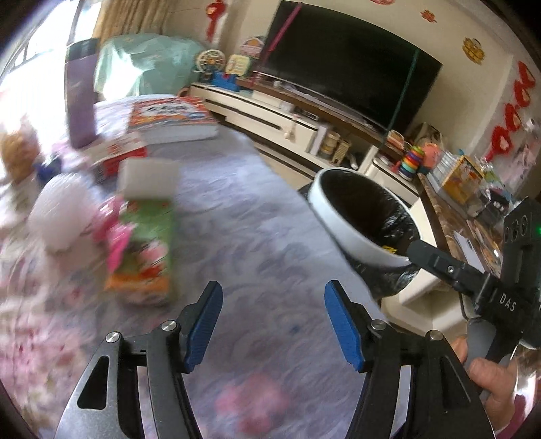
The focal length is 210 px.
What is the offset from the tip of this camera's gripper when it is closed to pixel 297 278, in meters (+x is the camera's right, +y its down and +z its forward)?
(0.023, 0.008, 0.066)

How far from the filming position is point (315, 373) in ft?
0.46

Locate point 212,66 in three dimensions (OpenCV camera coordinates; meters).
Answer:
(-0.498, -1.382, 1.269)

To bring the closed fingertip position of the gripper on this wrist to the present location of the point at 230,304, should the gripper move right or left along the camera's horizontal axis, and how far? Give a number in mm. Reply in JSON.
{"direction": "left", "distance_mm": 34}

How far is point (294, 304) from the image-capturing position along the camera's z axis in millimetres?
178

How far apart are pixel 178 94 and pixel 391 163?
169.3 centimetres

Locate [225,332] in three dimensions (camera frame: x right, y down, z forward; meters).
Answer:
(-0.036, 0.076, 0.146)

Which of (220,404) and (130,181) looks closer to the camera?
(220,404)

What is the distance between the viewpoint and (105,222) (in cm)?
13.3

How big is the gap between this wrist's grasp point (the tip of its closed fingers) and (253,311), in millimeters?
47

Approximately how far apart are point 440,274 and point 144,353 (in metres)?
0.17

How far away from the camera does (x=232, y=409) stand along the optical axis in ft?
0.35

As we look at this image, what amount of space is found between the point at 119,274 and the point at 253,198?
6.70 inches

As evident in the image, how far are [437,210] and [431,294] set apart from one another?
453 mm

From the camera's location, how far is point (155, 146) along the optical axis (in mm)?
278

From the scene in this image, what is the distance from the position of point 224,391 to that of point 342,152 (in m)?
1.42

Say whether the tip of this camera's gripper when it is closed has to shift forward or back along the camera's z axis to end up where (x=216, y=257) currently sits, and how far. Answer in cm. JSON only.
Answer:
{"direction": "forward", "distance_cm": 5.4}

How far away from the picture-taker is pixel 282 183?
281 mm

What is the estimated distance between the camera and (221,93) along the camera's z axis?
1295mm

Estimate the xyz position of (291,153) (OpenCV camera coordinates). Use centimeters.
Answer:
(12.7, -55.6, 137.6)

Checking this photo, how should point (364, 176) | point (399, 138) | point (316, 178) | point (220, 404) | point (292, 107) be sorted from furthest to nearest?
1. point (292, 107)
2. point (399, 138)
3. point (364, 176)
4. point (316, 178)
5. point (220, 404)

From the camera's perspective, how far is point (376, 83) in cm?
96.6

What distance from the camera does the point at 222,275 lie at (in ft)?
0.58

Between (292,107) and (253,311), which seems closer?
(253,311)

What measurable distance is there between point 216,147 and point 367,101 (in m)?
1.27

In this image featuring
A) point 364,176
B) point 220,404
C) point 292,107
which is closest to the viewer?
point 220,404
